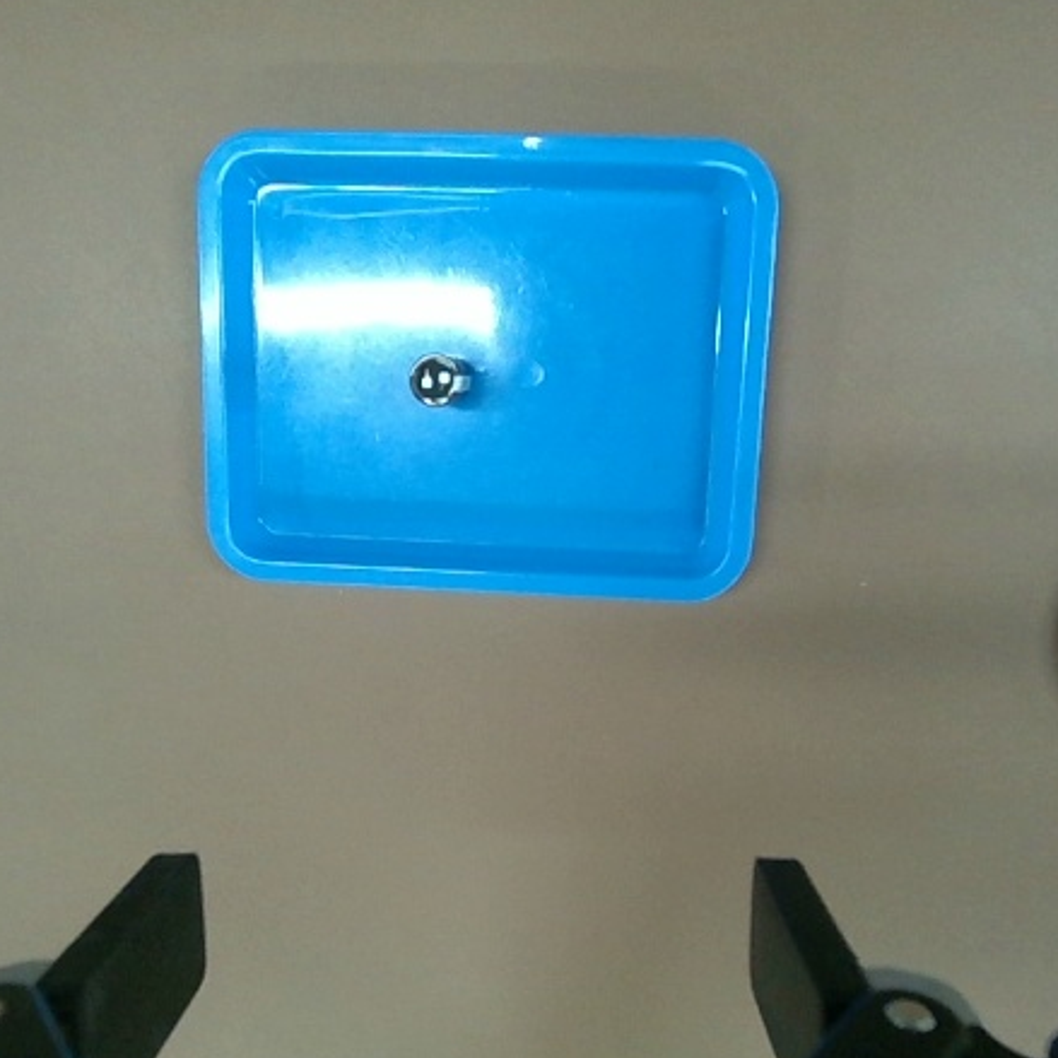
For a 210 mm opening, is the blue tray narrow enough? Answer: nope
